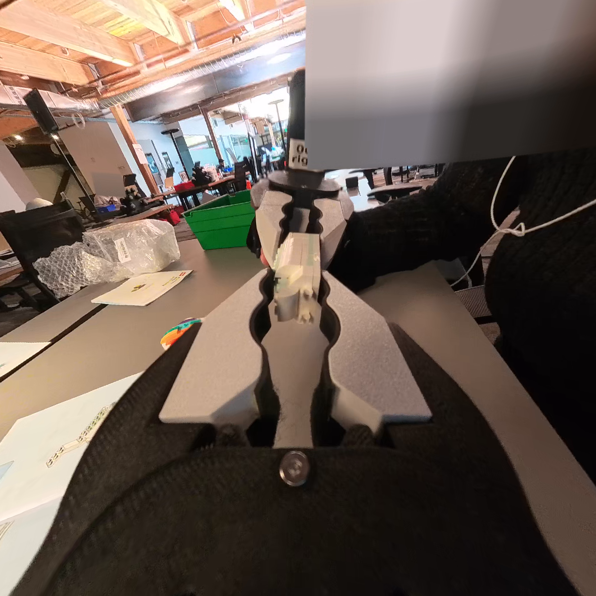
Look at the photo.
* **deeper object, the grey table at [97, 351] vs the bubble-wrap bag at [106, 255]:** bubble-wrap bag
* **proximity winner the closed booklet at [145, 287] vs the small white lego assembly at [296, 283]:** small white lego assembly
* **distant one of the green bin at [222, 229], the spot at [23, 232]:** spot at [23, 232]
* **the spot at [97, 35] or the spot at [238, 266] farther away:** spot at [97, 35]
